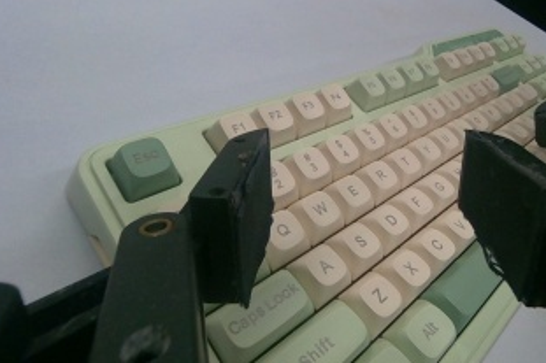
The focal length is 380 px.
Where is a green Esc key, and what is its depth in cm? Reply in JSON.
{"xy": [141, 165], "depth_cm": 12.8}
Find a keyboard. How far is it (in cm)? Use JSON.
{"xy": [378, 290], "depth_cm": 13.2}
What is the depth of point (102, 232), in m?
0.13
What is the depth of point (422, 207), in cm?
16.6
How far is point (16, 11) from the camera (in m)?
0.22
